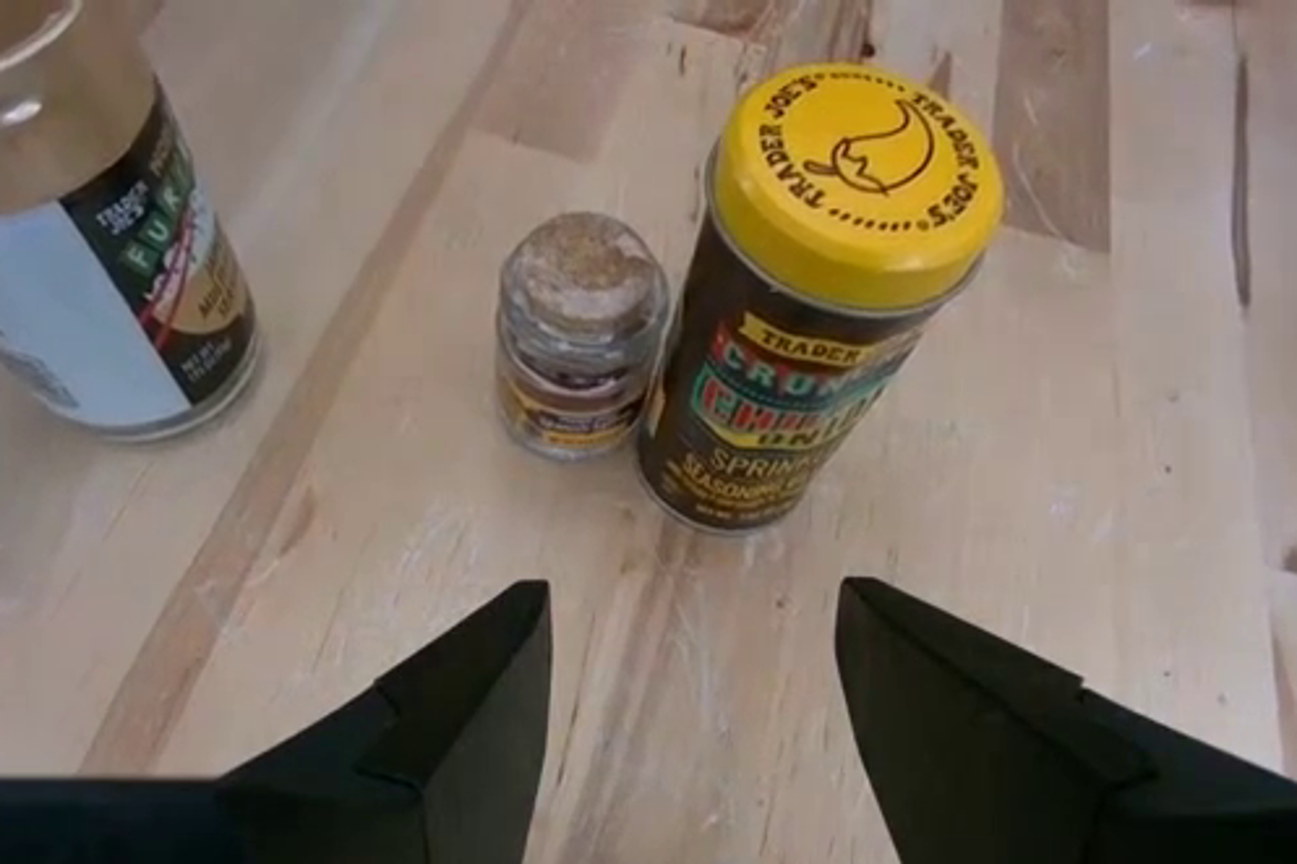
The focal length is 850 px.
1. If the small jar at (580, 304) tows the yellow-lidded jar at (854, 194) behind it, which way is the pair heading in the image, left or right?
left
2. Does the small jar at (580, 304) sit sideways between the yellow-lidded jar at (854, 194) and the image's left edge?
yes
